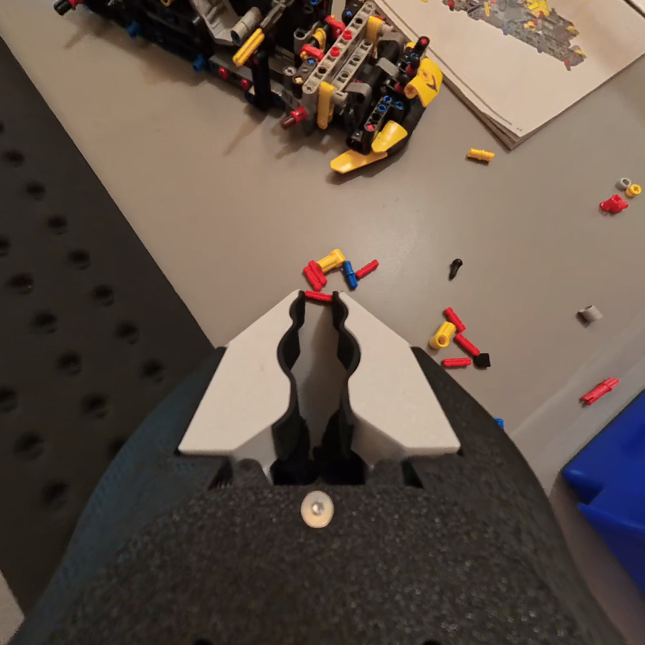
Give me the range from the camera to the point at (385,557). Roughly 44 millimetres.
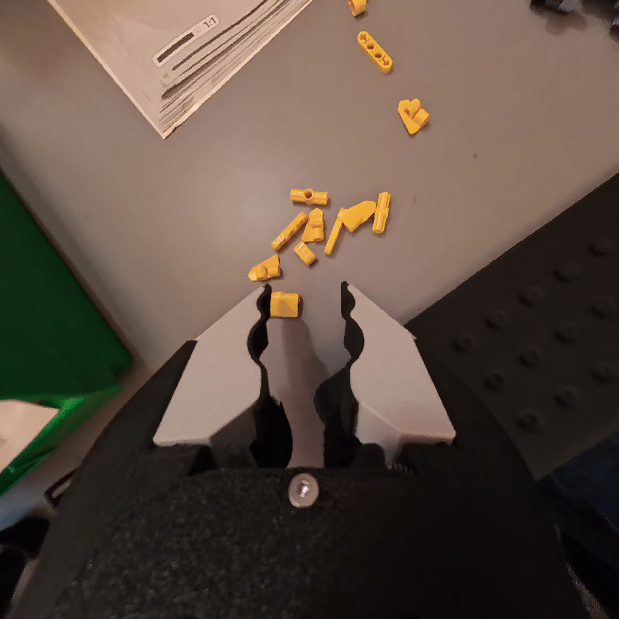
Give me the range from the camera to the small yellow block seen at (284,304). Roughly 168 millimetres.
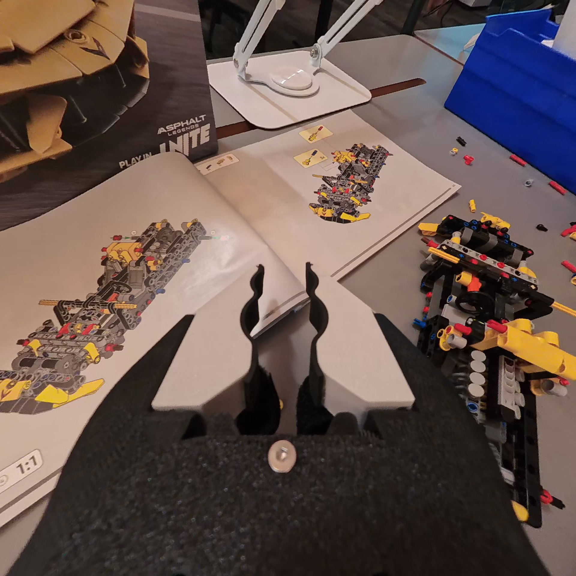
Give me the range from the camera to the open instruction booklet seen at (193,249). Roughly 192 millimetres.
